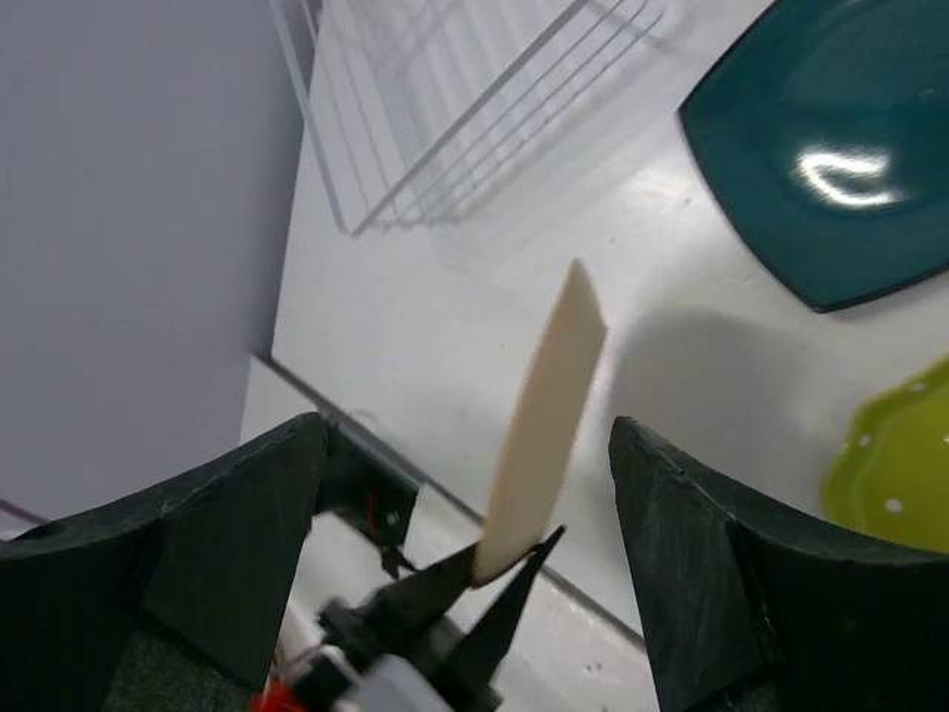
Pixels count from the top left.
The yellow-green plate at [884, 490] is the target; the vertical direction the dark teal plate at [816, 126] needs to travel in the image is down.
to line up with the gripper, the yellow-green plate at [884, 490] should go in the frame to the left.
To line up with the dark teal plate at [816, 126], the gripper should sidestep right.
